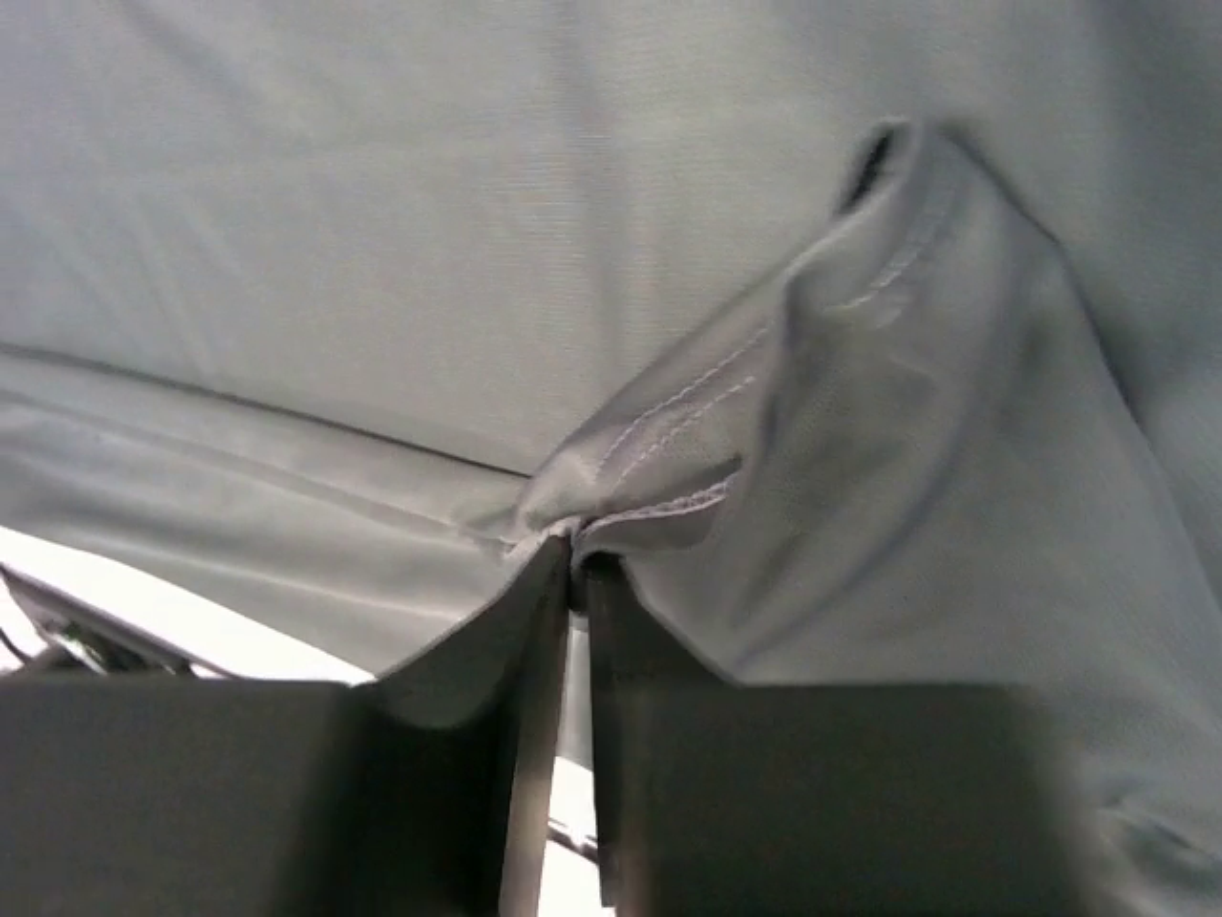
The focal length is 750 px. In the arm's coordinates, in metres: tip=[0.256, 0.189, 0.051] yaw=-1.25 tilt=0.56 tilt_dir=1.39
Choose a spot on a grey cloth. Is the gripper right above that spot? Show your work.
Grey cloth: at (337, 256)
Where the gripper would land: (623, 502)
Offset right in the image ≈ -0.096 m
Offset up in the image ≈ 0.031 m
Image right, in the arm's axes = (cos(yaw), sin(yaw)) = (cos(-1.25), sin(-1.25)) = (0.315, -0.949)
Image up, in the arm's axes = (-sin(yaw), cos(yaw)) = (0.949, 0.315)
Move = offset right × image right + offset up × image up = -0.096 × (0.315, -0.949) + 0.031 × (0.949, 0.315) = (-0.001, 0.101) m
Goal = tip + move = (0.256, 0.189) + (-0.001, 0.101) = (0.255, 0.290) m
Distance to move = √((-0.001)² + 0.101²) = 0.101 m
Lined up (within 0.02 m)? 0.101 ≥ 0.02, so no
